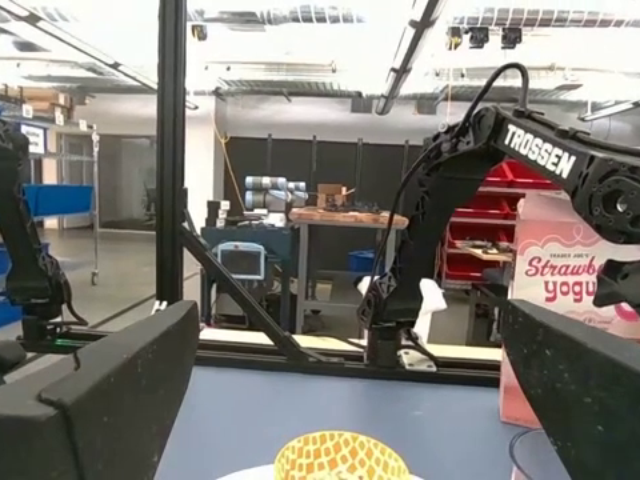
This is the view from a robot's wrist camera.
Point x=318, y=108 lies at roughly 4.54 meters from the camera.
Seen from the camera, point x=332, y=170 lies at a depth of 3.51 meters.
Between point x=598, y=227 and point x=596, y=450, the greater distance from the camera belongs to point x=598, y=227.
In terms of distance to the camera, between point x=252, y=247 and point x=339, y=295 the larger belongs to point x=339, y=295.
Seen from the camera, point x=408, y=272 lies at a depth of 0.62 meters.
